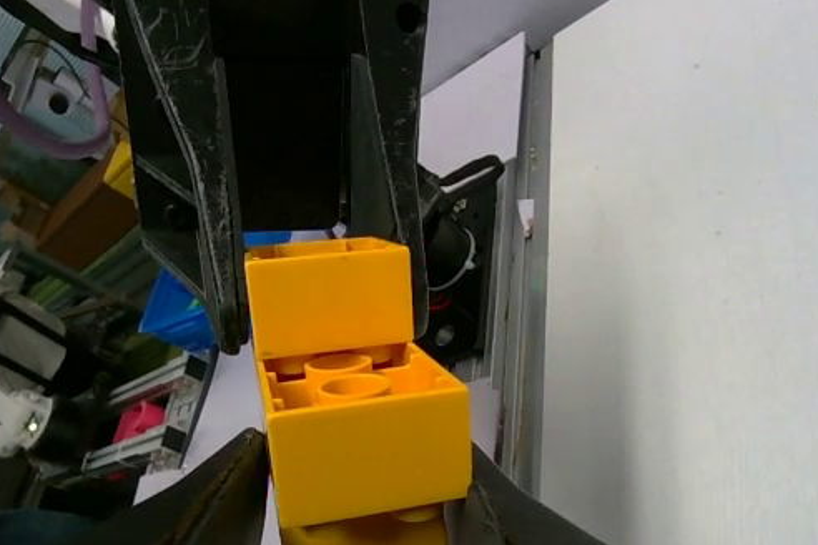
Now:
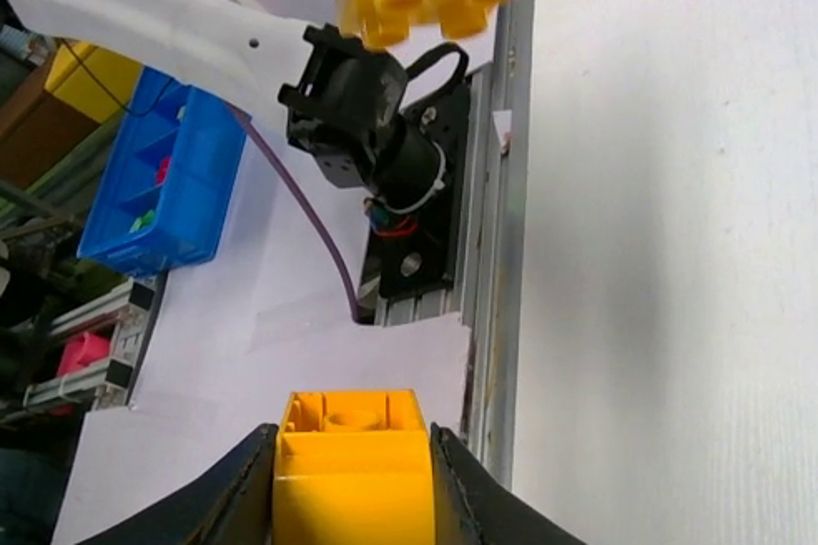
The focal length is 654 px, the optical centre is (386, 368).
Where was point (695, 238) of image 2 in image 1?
[697, 309]
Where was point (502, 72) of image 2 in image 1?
[525, 166]
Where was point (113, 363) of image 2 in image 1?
[169, 429]
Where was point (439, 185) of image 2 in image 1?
[470, 265]
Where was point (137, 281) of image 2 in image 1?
[192, 354]
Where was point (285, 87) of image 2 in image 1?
moved
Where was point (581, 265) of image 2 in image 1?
[597, 333]
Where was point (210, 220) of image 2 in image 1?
hidden
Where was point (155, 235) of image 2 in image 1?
hidden
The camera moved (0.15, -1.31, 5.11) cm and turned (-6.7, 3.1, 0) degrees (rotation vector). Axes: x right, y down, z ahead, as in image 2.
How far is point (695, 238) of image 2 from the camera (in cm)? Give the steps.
In image 1: (697, 309)
Lens distortion: small
Without the rotation = (697, 309) rotated by (6.7, -3.1, 0) degrees = (660, 233)
Parallax in x = 660 - 695 = -35 px
Pixels from centre = 660 - 386 = 274 px
Depth = (focal length × move right - pixels from centre × move ahead) / parallax = (654 × 0.15 - 274 × 5.11) / (-35) = (98.1 - 1400.14) / (-35) = -1302.04 / (-35) = 37.2 cm
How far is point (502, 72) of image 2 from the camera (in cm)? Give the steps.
In image 1: (525, 166)
Lens distortion: small
Without the rotation = (525, 166) rotated by (6.7, -3.1, 0) degrees = (494, 81)
Parallax in y = 81 - 72 = 9 px, too small to triangulate
Depth ≈ 54.9 cm
